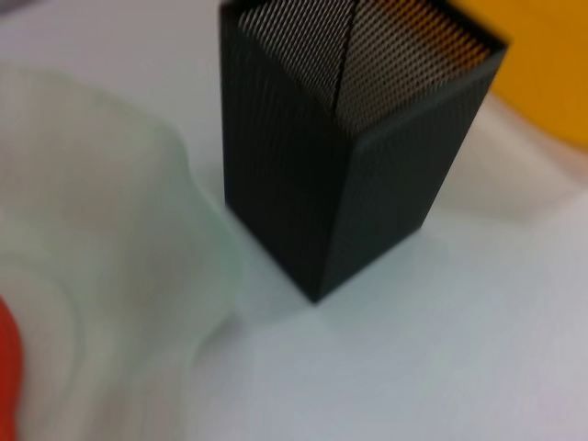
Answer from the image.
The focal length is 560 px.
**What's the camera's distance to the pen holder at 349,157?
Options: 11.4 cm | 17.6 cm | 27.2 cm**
17.6 cm

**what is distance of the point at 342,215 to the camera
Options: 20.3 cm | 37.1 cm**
20.3 cm

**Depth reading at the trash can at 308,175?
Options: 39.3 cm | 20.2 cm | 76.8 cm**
20.2 cm

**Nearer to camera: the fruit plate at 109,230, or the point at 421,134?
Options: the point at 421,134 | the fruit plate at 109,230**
the point at 421,134

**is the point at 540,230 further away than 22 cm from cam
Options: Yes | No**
Yes

